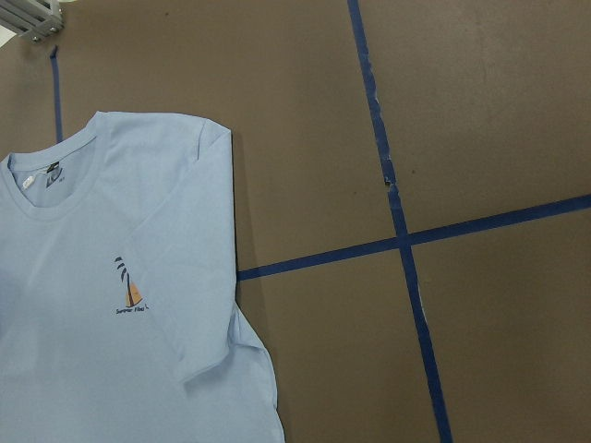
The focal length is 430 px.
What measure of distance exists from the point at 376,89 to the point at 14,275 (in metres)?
0.50

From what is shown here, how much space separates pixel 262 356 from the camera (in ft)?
1.31

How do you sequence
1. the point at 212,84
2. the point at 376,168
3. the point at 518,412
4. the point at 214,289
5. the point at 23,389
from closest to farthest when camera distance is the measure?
the point at 518,412 < the point at 376,168 < the point at 214,289 < the point at 212,84 < the point at 23,389

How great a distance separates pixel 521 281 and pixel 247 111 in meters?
0.30

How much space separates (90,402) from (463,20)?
54.1 cm

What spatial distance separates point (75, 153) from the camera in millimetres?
535

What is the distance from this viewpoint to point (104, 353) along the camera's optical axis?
47.5 cm

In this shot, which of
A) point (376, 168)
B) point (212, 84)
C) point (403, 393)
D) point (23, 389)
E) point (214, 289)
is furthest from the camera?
point (23, 389)

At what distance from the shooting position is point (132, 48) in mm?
524

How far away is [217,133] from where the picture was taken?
45.6cm

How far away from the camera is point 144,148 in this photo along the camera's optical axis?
1.619ft

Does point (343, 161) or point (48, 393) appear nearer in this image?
point (343, 161)

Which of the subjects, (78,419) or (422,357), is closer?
(422,357)

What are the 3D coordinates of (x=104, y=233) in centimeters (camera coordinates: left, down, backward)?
(22.4, 1.5, -49.9)

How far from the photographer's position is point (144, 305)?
1.526 ft

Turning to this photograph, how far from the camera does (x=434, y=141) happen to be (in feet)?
1.21

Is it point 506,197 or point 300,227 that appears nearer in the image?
point 506,197

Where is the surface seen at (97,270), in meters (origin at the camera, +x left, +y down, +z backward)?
(0.232, 0.059, -0.496)

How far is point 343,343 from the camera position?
376 mm

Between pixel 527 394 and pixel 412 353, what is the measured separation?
0.285ft

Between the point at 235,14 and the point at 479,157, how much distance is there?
0.30 m

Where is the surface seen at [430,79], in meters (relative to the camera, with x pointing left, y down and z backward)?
(-0.118, -0.124, -0.377)

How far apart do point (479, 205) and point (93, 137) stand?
1.465 ft
